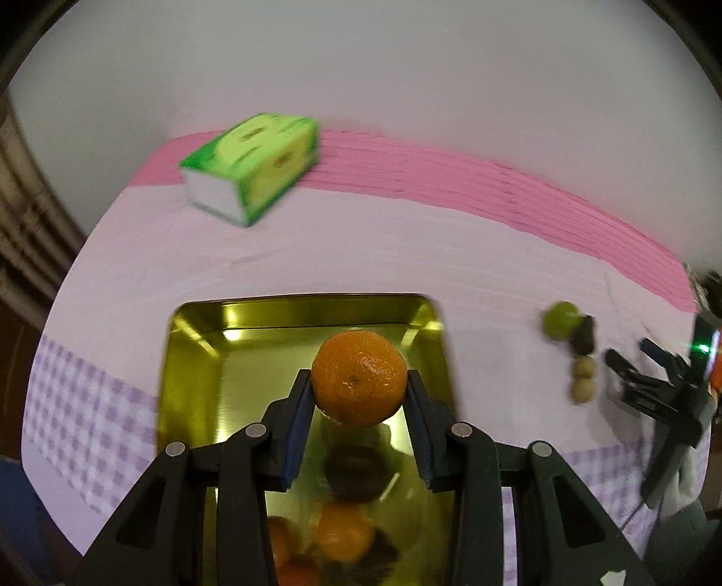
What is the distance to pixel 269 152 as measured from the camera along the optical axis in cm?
22.4

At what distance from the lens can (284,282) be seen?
22.7cm

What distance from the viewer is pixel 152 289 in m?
0.212

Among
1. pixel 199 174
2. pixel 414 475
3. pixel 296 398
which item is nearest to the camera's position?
pixel 296 398

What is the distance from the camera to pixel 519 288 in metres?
0.244

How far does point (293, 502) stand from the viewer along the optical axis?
14.8 cm

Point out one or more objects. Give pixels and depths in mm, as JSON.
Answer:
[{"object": "orange", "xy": [359, 377], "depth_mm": 101}, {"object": "green tissue pack", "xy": [251, 167], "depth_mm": 213}, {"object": "gold tin", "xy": [194, 361], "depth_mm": 176}]

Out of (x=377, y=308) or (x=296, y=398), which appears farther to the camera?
(x=377, y=308)

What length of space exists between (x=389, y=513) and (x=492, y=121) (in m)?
0.461

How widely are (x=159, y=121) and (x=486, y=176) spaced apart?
1.849ft

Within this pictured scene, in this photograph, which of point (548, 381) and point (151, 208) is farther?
point (151, 208)

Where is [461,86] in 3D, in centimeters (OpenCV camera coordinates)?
(13.6, -29.2, 26.5)

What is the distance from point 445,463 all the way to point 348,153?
36.1 cm

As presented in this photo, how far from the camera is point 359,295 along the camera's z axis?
171 mm

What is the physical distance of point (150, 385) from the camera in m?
0.172

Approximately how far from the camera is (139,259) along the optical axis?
22.8 centimetres

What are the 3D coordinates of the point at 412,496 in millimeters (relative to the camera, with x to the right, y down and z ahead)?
(36, 130, 155)

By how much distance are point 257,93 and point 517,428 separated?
0.514m
